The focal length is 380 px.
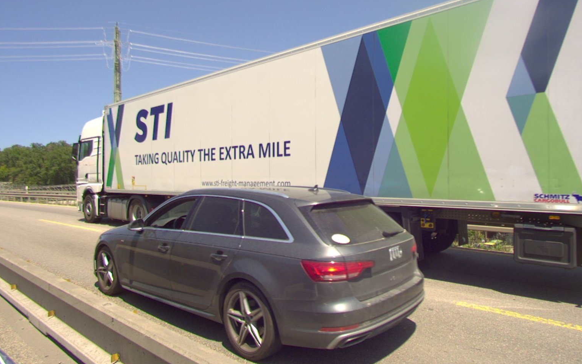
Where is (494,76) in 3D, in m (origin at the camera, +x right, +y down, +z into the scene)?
(2.69, -1.35, 4.89)

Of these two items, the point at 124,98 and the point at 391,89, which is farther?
the point at 124,98

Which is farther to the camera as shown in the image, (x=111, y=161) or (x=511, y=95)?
(x=111, y=161)

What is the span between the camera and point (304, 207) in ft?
9.83

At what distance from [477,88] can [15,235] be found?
42.9 ft

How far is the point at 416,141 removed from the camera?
5576mm

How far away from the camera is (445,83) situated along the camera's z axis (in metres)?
5.26

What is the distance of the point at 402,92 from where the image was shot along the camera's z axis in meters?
5.68

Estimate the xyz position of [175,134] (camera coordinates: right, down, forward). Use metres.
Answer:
(-3.02, -1.21, 10.04)

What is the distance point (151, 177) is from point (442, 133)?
829cm

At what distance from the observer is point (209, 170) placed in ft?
29.6

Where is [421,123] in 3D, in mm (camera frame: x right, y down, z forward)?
(1911, -827, 5486)

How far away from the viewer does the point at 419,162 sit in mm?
5523

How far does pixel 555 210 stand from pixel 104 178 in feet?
42.6

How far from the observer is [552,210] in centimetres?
442

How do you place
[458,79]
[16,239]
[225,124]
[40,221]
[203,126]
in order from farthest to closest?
[40,221] → [16,239] → [203,126] → [225,124] → [458,79]

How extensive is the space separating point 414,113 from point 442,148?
2.23 ft

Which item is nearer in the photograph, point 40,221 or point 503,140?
point 503,140

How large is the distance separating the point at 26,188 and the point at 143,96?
87.2 feet

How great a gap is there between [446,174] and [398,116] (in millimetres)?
1129

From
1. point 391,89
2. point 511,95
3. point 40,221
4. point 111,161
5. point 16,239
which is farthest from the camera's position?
point 40,221

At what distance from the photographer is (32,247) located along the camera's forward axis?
9476 millimetres

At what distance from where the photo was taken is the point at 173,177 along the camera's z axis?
33.2ft
